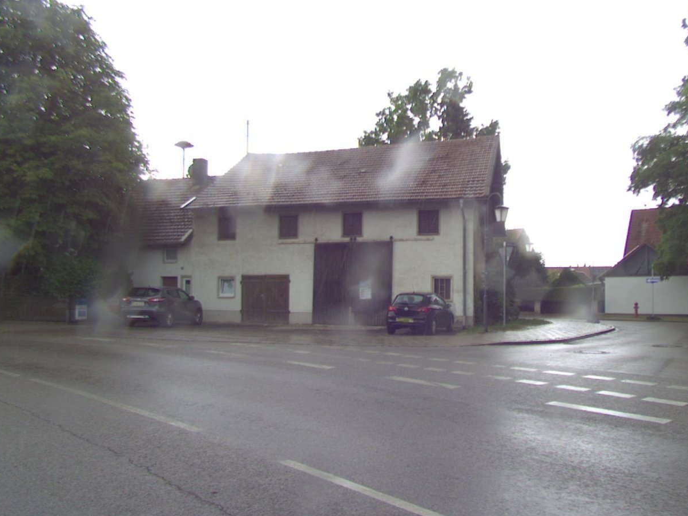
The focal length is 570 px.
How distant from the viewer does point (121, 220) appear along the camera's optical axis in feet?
86.2

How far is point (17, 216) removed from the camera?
90.9 feet

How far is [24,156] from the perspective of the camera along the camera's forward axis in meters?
22.9

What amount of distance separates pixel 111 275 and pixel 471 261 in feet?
52.1

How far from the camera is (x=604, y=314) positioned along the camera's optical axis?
4057cm

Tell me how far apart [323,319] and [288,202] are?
5.24 metres

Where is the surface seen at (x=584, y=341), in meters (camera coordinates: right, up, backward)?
(7.59, -2.55, -17.37)

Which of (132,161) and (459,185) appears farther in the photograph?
(132,161)

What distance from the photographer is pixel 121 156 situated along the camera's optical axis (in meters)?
25.1

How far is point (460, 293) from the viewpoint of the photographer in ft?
76.2

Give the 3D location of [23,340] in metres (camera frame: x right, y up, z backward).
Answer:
(-9.97, -2.52, -18.51)

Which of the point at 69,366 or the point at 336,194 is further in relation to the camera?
the point at 336,194

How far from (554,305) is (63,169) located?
34.8 meters

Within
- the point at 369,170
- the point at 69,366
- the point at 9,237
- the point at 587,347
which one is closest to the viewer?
the point at 69,366

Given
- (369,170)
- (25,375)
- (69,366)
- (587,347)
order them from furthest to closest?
(369,170), (587,347), (69,366), (25,375)

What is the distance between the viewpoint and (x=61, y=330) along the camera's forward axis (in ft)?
73.4

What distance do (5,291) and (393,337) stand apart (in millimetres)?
17543

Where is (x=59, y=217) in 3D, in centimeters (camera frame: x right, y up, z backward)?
(-1144, 157, -2403)

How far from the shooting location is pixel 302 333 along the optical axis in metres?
21.0

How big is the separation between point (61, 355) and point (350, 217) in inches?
541

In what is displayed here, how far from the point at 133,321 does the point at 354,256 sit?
9160mm

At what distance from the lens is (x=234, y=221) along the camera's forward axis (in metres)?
27.0
